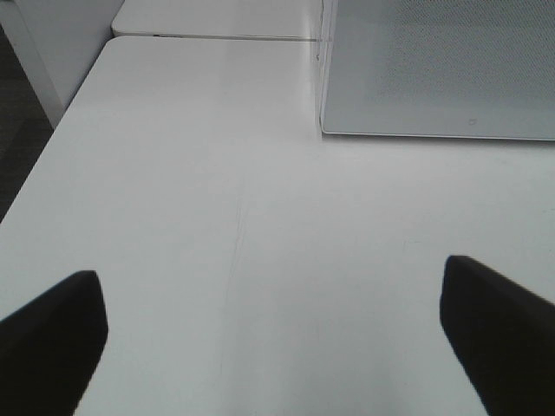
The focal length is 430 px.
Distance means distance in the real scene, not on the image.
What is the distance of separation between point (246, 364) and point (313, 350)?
0.188 feet

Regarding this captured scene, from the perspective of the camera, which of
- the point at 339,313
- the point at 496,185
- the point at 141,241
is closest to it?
the point at 339,313

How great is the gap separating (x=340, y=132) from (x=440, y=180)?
0.127 metres

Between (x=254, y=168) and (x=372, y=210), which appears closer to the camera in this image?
(x=372, y=210)

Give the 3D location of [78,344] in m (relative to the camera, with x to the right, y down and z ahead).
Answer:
(-0.048, 0.038, 0.105)

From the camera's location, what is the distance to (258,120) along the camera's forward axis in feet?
1.842

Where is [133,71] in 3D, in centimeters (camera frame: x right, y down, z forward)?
(-21.1, -17.4, 63.7)

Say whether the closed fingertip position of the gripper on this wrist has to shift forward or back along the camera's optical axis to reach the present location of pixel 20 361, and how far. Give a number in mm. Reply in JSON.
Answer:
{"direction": "back", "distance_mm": 38}

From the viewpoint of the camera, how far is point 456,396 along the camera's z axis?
0.341 m

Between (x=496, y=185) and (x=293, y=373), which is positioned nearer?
(x=293, y=373)

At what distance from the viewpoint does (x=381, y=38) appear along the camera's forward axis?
418mm

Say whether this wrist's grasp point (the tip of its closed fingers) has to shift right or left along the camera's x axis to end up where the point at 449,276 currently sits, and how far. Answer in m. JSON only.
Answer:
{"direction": "right", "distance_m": 0.047}

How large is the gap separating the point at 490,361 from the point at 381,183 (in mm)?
396

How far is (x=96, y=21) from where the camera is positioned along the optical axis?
662 mm

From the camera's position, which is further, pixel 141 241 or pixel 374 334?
pixel 141 241

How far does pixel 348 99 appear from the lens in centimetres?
47.3

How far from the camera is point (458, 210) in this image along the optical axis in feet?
1.511

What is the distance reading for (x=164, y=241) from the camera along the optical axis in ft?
1.442

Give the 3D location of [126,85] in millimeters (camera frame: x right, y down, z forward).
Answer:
(-214, -148, 614)

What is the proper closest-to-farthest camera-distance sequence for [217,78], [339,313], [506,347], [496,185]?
[506,347]
[339,313]
[496,185]
[217,78]

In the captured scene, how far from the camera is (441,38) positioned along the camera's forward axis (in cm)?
42.0

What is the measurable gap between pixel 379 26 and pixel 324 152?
0.162m

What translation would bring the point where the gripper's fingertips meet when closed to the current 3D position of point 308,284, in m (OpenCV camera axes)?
(0.031, 0.059, 0.285)

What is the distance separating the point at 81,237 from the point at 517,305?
0.433 m

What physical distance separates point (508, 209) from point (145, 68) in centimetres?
52.0

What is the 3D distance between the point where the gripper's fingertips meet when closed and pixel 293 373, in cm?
26.2

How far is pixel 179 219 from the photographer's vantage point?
457 mm
